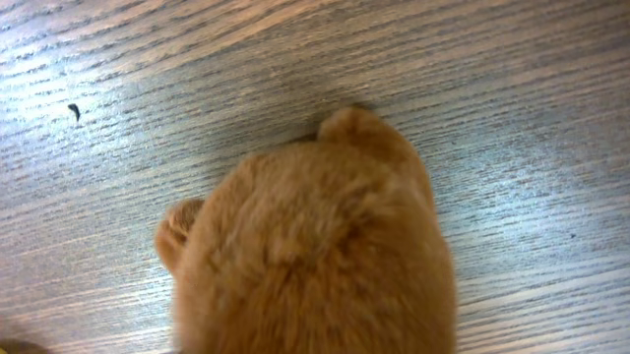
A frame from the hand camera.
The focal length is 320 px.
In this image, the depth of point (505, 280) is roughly 5 in.
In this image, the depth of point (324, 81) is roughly 4 in.
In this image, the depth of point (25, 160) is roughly 4 in.
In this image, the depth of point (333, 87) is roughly 4 in.
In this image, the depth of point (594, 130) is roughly 4 in.
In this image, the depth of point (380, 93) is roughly 4 in.
